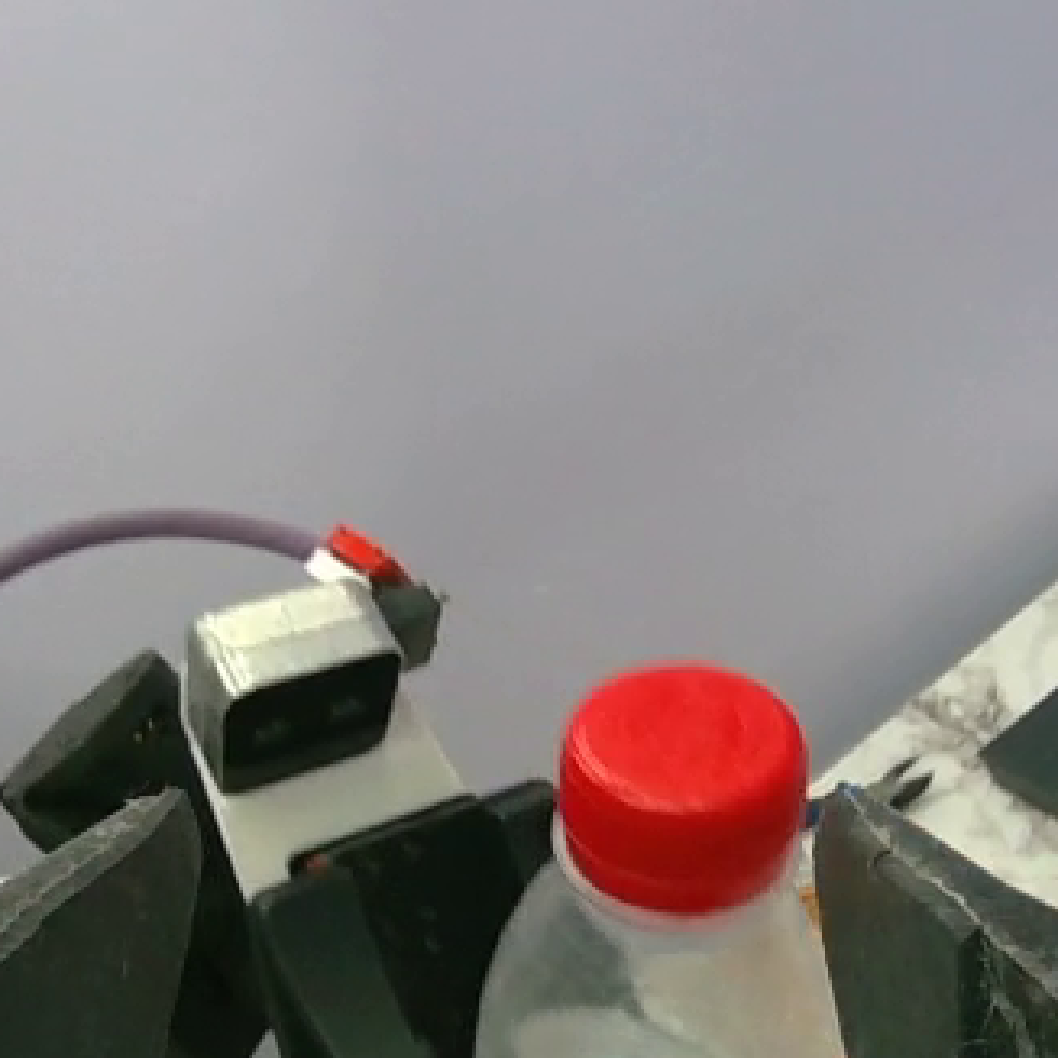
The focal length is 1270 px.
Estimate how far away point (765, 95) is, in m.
0.744
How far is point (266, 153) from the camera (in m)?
0.664
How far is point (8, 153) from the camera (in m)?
0.625
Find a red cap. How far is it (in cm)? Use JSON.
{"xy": [681, 758], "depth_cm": 15.1}
